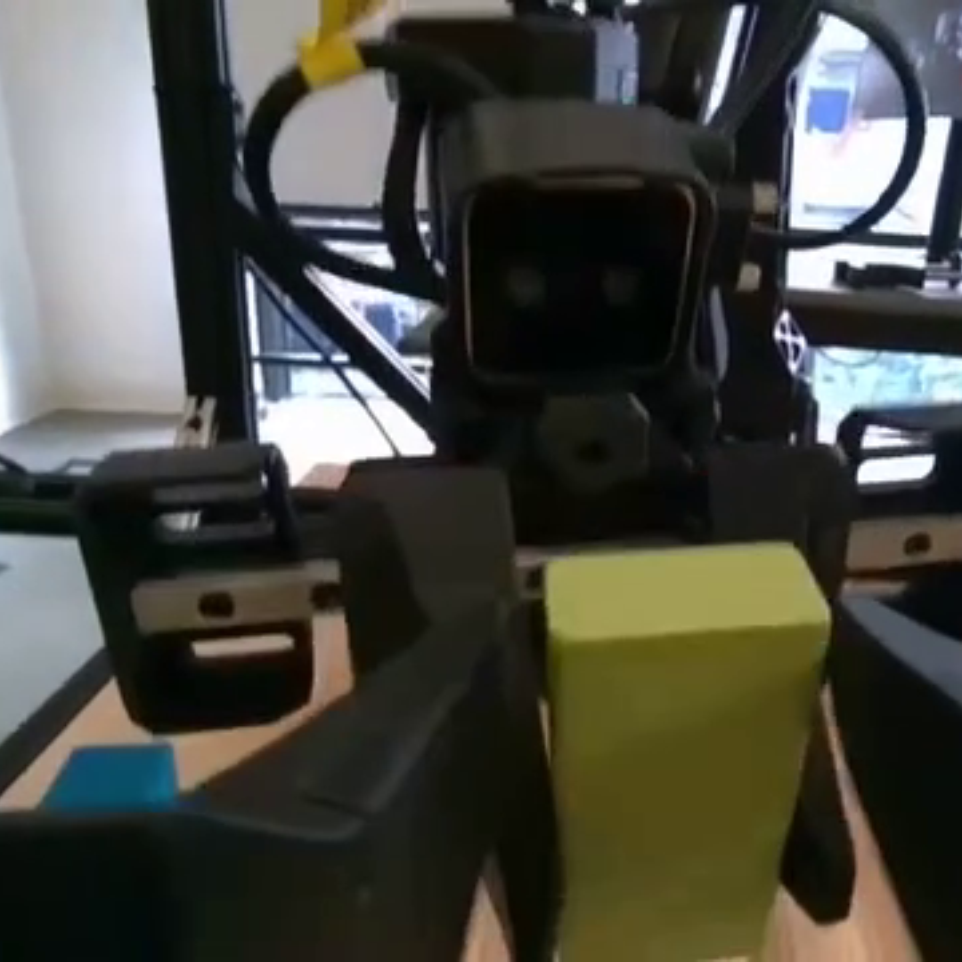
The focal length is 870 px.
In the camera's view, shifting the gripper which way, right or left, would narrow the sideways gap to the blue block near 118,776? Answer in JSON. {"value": "left"}
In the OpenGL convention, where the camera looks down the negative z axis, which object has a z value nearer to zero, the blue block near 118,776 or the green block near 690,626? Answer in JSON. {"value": "the green block"}
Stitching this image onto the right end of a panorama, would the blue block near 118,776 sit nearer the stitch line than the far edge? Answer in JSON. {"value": "yes"}
